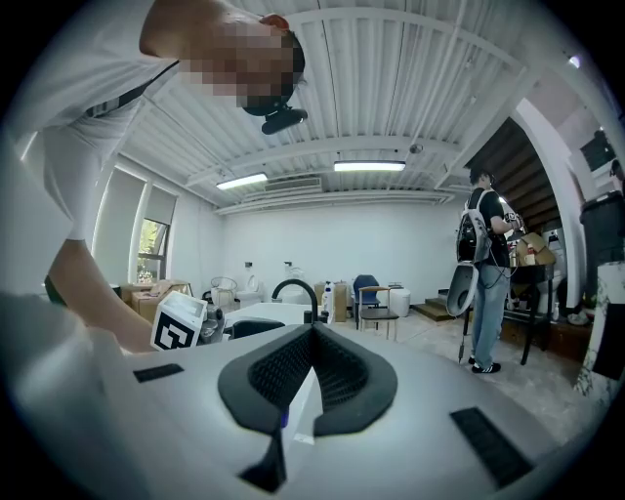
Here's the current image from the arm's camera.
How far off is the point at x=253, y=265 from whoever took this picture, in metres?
The point at x=253, y=265 sits about 3.624 m away.
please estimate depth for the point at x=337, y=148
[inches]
I'd estimate 74.7 in.
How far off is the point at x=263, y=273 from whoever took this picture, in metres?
The point at x=263, y=273 sits about 3.542 m away.
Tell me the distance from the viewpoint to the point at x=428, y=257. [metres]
It's about 2.870 m away.
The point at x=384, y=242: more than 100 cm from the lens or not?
yes
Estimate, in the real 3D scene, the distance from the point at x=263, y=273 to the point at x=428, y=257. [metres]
Approximately 3.959 m.
